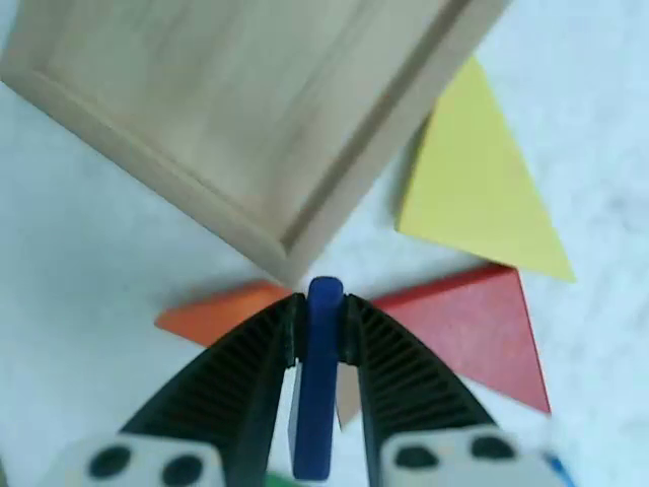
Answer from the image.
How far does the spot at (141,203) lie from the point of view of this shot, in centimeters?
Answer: 16.9 cm.
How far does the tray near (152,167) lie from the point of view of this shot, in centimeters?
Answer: 16.2 cm.
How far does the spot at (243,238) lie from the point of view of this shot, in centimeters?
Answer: 17.1 cm.
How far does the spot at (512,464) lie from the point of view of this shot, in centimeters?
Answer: 7.4 cm.
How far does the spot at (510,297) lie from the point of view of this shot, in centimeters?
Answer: 17.2 cm.
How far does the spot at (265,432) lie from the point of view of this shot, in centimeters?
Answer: 9.8 cm.
